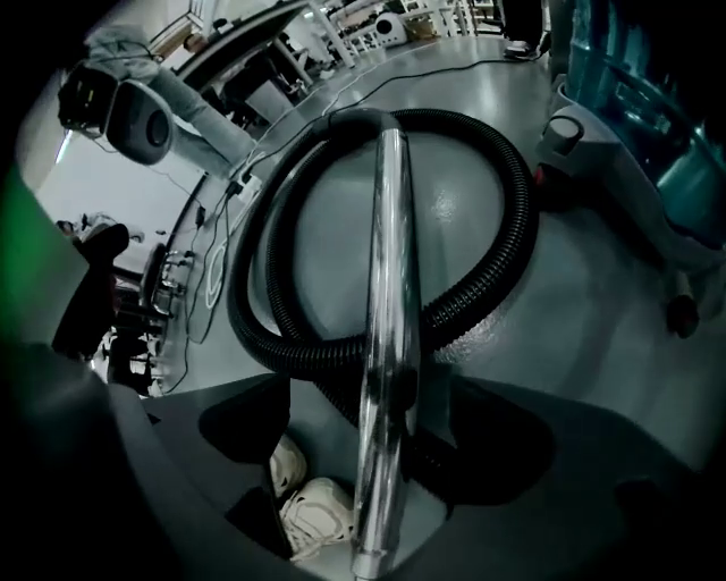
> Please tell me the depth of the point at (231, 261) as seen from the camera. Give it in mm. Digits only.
430
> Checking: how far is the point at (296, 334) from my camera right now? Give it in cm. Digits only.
21.8
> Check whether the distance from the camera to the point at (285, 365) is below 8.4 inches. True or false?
true
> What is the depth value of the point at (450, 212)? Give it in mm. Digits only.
190
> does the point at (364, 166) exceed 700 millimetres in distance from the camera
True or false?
false
